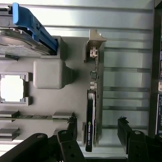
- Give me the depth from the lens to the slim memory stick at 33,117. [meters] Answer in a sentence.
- The depth of the slim memory stick at 33,117 is 0.259 meters.
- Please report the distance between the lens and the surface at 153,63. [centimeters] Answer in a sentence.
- In this image, the depth of the surface at 153,63 is roughly 24.2 centimeters.
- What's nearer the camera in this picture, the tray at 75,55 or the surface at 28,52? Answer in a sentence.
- The tray at 75,55 and the surface at 28,52 differ in depth, and the closer of them is the surface at 28,52.
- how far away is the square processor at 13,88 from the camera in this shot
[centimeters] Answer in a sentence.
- In camera coordinates, the square processor at 13,88 has a depth of 25.7 centimeters.
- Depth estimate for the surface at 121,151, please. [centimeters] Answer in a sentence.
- In this image, the depth of the surface at 121,151 is roughly 27.0 centimeters.
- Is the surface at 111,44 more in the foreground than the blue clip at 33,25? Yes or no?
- No
